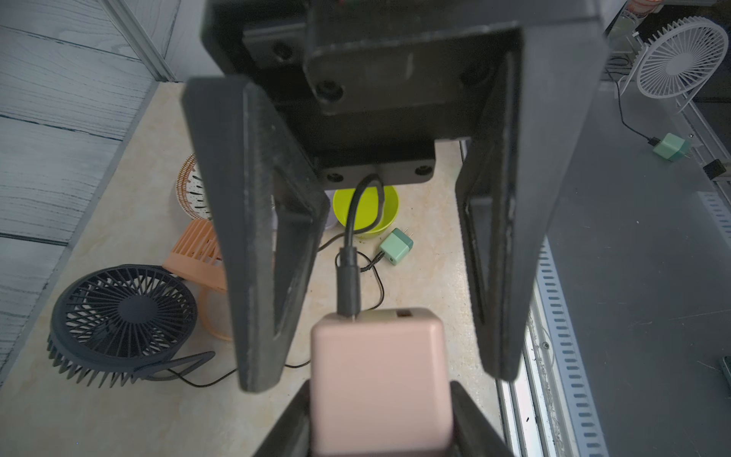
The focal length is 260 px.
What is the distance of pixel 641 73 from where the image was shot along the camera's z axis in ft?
1.777

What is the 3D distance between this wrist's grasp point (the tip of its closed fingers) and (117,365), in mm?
323

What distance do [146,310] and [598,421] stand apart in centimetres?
60.0

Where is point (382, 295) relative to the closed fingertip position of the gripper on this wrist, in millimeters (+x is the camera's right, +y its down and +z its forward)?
(15, 33, 313)

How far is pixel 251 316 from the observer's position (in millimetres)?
63

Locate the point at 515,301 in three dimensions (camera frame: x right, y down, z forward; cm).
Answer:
(3.6, 1.4, 6.5)

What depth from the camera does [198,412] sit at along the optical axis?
1.118 ft

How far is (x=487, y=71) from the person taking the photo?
0.219 feet

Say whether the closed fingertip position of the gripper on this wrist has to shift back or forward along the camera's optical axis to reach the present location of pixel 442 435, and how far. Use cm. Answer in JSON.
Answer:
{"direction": "back", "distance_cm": 3.1}

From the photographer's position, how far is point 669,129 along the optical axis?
0.561 meters

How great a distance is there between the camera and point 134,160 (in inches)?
19.77

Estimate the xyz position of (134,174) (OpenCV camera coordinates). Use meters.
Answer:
(-0.459, -0.119, 0.489)

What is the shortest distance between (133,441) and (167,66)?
693 mm

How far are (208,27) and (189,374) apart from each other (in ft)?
1.412

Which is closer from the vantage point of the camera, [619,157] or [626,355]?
[626,355]

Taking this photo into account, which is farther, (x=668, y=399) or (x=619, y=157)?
(x=619, y=157)

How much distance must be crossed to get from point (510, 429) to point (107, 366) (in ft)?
1.568

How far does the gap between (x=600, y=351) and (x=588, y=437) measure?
0.368 ft

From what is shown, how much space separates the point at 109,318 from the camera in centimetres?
28.0

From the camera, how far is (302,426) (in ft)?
0.224

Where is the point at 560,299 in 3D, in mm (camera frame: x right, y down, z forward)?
(300, 87, 408)

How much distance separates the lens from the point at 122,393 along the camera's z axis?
1.137 feet

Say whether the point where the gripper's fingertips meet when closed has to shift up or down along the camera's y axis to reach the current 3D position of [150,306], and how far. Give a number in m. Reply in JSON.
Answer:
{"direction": "down", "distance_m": 0.025}

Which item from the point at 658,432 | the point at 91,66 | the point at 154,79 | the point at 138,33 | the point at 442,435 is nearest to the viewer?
the point at 442,435

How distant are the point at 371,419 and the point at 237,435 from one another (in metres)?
0.376

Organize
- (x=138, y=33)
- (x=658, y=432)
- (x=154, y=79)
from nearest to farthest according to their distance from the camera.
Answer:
1. (x=658, y=432)
2. (x=138, y=33)
3. (x=154, y=79)
